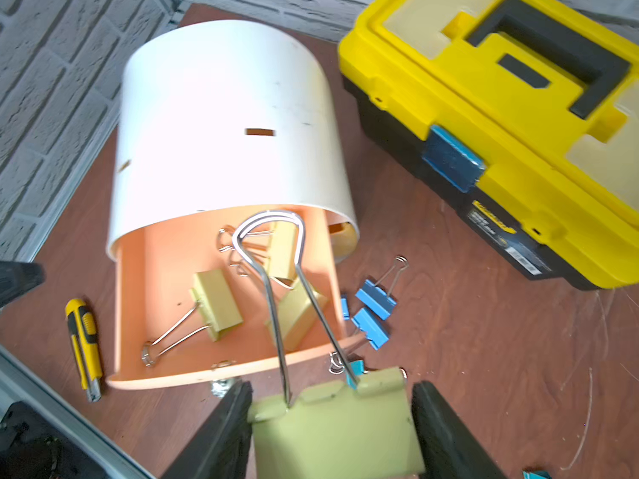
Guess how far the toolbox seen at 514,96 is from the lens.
245 millimetres
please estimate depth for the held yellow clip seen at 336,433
80 millimetres
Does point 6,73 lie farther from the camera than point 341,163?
yes
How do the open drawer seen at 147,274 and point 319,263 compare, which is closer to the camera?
point 319,263
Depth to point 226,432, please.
71 millimetres
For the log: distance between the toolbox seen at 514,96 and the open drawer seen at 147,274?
368 millimetres
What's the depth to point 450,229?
406 millimetres
